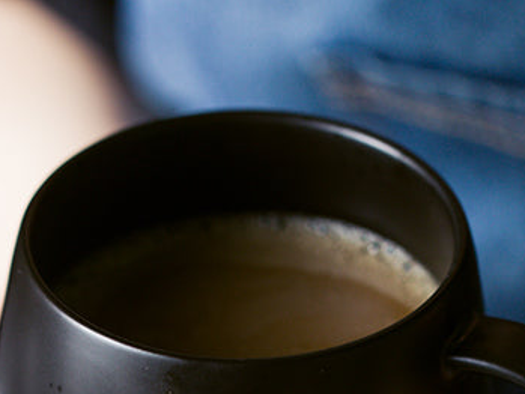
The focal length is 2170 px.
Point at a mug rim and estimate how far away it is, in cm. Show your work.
Position in the image: (268, 122)
Endpoints: (20, 230), (462, 217)
Size in the image = sqrt((462 - 20)**2 + (230 - 217)**2) = 442 px
Physical size ~ 8.4 cm
Depth = focal length * physical size / size in the image = 2170 * 8.4 / 442 = 41.2 cm
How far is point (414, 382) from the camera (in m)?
0.38
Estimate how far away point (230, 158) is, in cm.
43.0
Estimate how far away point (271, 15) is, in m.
0.60
